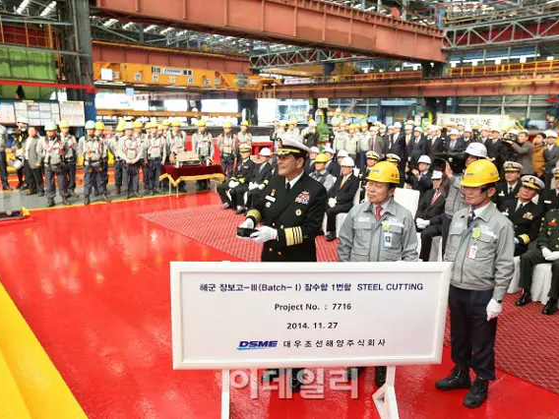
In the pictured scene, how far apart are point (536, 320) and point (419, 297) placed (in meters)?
3.16

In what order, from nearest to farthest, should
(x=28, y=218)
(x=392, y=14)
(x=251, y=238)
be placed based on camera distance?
(x=251, y=238) → (x=28, y=218) → (x=392, y=14)

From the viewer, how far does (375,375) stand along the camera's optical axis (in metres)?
3.78

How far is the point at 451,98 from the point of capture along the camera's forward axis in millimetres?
41946

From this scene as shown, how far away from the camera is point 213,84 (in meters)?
22.5

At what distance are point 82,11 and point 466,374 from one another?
14617 mm

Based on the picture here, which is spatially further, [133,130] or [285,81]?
[285,81]

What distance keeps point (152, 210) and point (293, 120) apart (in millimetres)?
6819

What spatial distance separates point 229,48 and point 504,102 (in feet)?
93.2

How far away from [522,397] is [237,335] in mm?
2641

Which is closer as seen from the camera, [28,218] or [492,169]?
[492,169]

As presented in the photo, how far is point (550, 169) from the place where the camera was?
10.1 m

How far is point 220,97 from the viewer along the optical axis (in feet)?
101

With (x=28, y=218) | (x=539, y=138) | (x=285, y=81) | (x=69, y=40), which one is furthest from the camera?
(x=285, y=81)

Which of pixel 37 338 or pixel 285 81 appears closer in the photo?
pixel 37 338

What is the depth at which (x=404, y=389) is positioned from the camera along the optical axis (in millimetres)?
3639

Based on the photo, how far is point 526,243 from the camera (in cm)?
555

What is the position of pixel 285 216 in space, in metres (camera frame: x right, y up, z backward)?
(0.06, -0.06, -3.49)

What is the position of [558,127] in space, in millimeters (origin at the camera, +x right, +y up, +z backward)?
(20933, 6165, -29975)

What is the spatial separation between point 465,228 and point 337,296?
141 centimetres

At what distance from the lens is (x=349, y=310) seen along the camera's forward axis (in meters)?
2.71

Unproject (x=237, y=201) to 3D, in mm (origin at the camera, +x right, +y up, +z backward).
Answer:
(-1031, 207, -10166)

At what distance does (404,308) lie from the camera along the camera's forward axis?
2.74 meters
